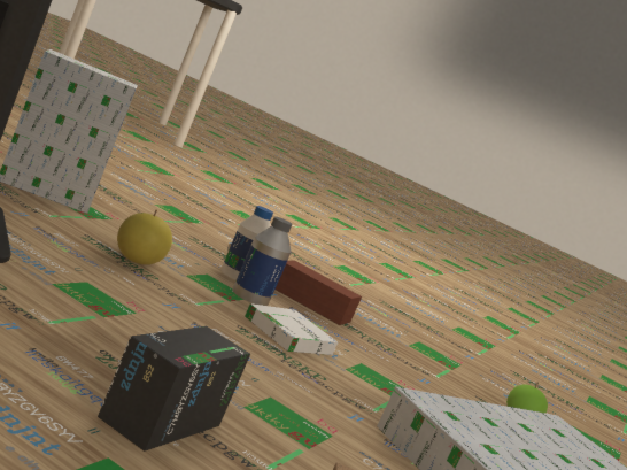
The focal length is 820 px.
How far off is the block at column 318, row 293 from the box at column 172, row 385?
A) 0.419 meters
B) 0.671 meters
B
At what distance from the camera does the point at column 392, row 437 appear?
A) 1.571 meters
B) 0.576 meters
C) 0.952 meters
C
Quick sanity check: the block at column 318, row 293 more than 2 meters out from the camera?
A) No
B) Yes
A
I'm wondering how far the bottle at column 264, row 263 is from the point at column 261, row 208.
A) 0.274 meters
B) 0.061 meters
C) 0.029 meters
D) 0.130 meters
D
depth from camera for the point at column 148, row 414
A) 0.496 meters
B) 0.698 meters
B
